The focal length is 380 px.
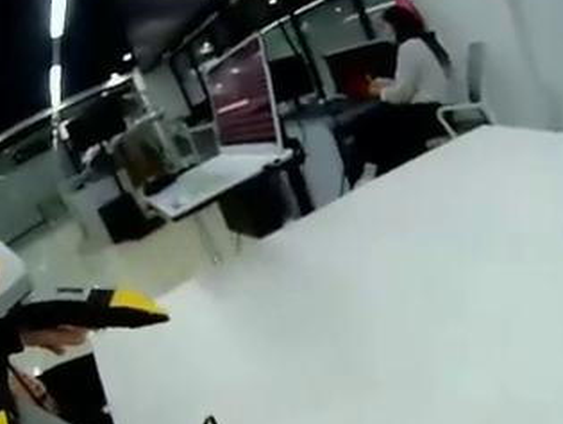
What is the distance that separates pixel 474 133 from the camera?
98.1 cm

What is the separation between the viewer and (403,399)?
27.2cm

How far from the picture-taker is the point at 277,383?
330mm

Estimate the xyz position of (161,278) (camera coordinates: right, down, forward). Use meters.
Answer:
(-0.824, 0.448, 2.484)

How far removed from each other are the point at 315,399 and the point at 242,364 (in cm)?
10.1

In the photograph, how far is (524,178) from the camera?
61.5cm

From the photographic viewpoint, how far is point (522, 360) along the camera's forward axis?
26.6 centimetres

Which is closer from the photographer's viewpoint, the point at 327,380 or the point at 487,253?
the point at 327,380

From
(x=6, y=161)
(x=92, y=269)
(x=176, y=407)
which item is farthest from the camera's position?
(x=6, y=161)

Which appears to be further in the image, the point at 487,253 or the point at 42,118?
the point at 42,118

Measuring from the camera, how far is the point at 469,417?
0.771ft

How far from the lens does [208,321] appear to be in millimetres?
467

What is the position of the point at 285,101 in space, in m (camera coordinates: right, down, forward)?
(0.045, -0.811, 2.683)

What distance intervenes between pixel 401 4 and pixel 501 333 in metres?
2.316

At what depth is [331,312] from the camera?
0.415 metres

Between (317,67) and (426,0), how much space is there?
206.8 cm

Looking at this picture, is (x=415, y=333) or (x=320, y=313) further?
(x=320, y=313)

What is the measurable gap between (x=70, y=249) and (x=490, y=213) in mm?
4343

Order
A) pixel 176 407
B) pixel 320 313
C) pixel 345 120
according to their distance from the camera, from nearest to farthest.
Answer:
pixel 176 407 < pixel 320 313 < pixel 345 120

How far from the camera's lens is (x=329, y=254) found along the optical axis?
543 millimetres

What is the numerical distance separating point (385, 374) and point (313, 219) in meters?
0.403

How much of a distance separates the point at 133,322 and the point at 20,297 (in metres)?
0.099

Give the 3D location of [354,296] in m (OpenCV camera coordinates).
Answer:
(0.088, 0.096, 0.431)
